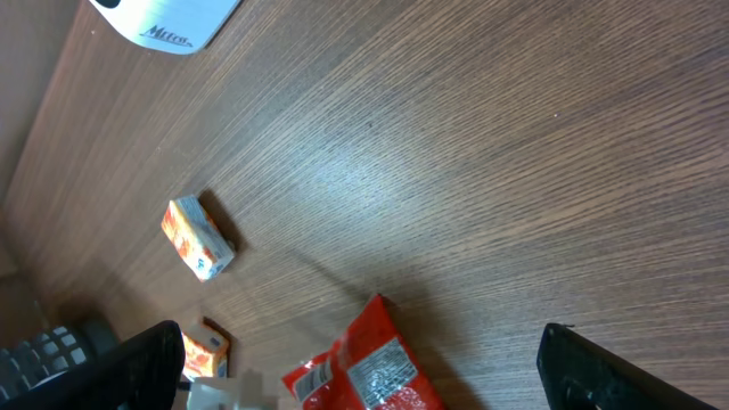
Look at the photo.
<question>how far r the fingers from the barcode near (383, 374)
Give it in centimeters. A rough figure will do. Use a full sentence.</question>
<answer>The barcode near (383, 374) is located 19 cm from the end effector's fingertips.</answer>
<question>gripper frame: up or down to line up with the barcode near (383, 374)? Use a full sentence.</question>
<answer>To aim directly at the barcode near (383, 374), the end effector must shift, in its own frame, down.</answer>
